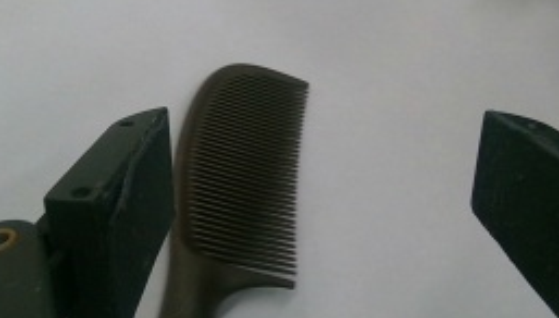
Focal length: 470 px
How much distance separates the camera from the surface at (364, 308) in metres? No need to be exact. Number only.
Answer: 0.18
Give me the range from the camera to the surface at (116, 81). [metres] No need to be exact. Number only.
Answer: 0.21
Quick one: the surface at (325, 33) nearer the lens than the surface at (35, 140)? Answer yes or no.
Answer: no
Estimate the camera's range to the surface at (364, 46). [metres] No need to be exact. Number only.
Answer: 0.26
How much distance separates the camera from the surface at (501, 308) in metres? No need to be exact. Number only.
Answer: 0.20
